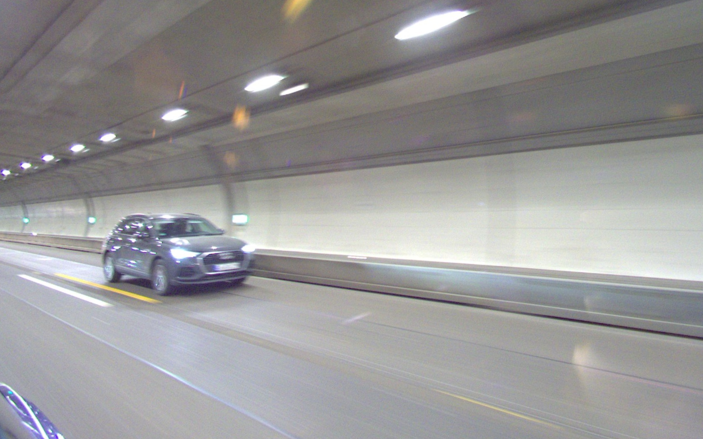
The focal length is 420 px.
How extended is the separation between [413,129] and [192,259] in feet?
23.1

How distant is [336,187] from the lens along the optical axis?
1526 cm

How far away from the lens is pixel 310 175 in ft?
52.6

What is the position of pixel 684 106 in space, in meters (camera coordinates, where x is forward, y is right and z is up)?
(8.18, 6.75, 2.22)

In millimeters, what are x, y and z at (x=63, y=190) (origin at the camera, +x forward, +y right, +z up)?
(35259, -23866, 2382)

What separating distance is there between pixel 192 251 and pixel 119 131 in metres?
10.7

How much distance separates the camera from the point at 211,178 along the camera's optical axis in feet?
67.5

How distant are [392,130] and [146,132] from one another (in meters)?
11.2

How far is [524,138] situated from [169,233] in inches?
361

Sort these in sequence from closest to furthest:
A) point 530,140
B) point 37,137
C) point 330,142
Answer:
point 530,140 → point 330,142 → point 37,137

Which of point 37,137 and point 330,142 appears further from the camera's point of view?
point 37,137

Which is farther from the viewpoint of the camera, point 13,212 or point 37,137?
point 13,212

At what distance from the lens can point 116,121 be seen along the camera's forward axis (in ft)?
52.4

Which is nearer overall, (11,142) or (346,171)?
(346,171)

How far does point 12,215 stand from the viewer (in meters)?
50.1

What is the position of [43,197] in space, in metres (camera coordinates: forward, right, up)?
(40.25, -29.13, 2.06)

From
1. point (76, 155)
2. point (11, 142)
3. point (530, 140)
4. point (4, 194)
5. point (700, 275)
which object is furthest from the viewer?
point (4, 194)

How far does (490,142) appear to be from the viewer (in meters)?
11.0

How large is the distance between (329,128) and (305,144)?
1.57m

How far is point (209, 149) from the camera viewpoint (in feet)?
63.0

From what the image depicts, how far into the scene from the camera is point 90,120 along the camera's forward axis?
648 inches

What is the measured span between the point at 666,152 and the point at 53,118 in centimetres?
1941

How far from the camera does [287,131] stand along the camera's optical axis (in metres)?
15.5
